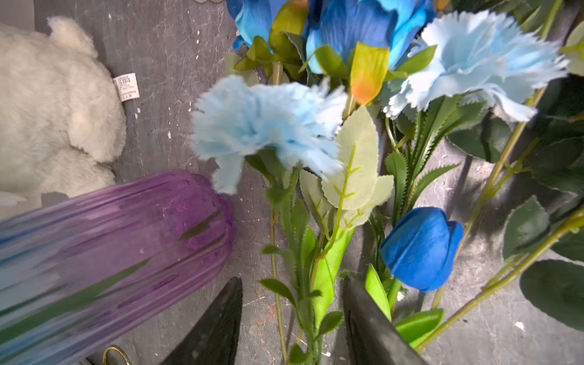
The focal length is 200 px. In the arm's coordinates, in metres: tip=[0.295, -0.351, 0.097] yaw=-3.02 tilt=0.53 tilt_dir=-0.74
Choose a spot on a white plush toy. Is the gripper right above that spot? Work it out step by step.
White plush toy: pixel (57, 110)
Going straight down, the gripper lands at: (319, 243)
Offset right in the picture ≈ -0.237 m
Offset up in the picture ≈ 0.099 m
Picture right, in the arm's axes = (cos(yaw), sin(yaw)) = (cos(-3.02), sin(-3.02)) = (-0.993, -0.121)
Picture up, in the arm's axes = (-sin(yaw), cos(yaw)) = (0.121, -0.993)
Move = offset right × picture right + offset up × picture up = -0.237 × (-0.993, -0.121) + 0.099 × (0.121, -0.993) = (0.247, -0.070) m
New position = tip + move = (0.295, -0.351) + (0.247, -0.070) = (0.542, -0.421) m
Distance to move = √(0.247² + (-0.070)²) = 0.257 m
Lined up (within 0.02 m)? 0.257 ≥ 0.02, so no
